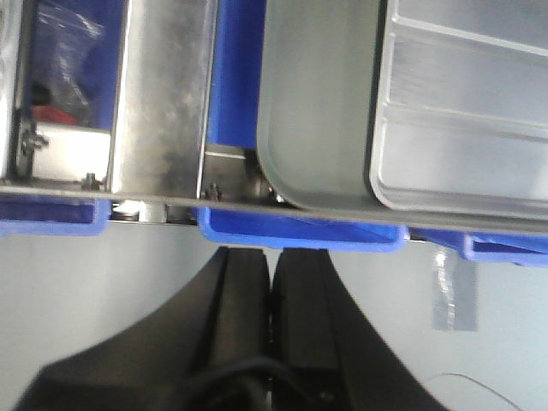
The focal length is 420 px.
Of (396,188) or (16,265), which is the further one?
(16,265)

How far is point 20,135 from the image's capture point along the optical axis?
0.187m

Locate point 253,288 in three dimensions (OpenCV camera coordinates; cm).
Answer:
(-0.2, 2.3, 9.5)

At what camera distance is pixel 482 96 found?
0.773 ft

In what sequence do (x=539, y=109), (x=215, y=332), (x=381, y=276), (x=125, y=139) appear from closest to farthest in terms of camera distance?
(x=215, y=332)
(x=125, y=139)
(x=539, y=109)
(x=381, y=276)

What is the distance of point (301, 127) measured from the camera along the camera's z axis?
21.6cm

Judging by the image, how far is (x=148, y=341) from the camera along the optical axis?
0.070 metres

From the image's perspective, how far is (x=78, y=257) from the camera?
86.9 centimetres

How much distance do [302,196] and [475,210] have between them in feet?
0.321

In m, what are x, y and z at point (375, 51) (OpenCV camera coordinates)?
(0.056, -0.068, 0.214)

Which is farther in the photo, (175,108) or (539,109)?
(539,109)

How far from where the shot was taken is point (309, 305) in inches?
3.38

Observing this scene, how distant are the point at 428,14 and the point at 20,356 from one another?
1022mm

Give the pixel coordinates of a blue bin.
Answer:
[300,235]

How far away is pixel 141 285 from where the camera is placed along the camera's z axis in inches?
35.14

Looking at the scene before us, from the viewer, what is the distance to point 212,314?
0.082 metres

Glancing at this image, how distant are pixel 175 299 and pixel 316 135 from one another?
0.477ft

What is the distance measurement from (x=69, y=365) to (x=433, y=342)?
1112mm
